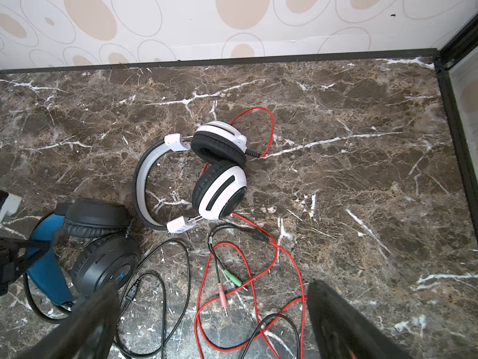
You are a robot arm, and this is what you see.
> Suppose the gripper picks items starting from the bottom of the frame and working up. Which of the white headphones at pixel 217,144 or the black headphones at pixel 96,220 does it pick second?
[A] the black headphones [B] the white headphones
[B] the white headphones
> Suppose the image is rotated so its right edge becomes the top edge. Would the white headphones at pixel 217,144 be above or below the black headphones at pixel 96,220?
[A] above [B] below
[A] above
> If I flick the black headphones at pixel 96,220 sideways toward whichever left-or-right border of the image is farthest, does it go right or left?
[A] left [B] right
[B] right
